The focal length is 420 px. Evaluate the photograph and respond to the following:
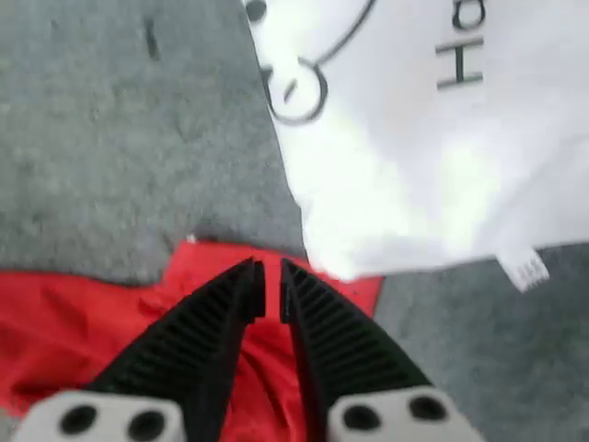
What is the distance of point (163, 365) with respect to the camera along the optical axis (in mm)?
88

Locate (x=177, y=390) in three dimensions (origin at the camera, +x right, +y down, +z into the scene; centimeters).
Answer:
(-2.2, 3.4, 8.2)

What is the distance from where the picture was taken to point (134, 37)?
0.187 m

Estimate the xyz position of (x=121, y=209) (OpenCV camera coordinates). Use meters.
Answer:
(-0.087, -0.003, 0.217)

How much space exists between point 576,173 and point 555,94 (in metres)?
0.034

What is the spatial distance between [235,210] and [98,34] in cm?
10.0

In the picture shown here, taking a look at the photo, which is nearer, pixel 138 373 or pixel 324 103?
pixel 138 373

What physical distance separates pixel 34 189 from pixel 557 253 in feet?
0.874

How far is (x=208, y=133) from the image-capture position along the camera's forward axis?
20.0 cm

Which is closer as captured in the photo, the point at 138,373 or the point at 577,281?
the point at 138,373

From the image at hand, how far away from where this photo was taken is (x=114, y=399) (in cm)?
7.5

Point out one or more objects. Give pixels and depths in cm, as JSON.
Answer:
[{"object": "white shirt", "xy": [414, 157], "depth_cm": 17.8}]

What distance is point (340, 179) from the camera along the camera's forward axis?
18.5cm

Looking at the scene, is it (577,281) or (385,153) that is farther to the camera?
(577,281)

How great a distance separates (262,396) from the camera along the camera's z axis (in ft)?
0.762

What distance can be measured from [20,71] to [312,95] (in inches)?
5.46

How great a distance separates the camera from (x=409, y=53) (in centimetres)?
16.3

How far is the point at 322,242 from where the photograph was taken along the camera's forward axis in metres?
0.192
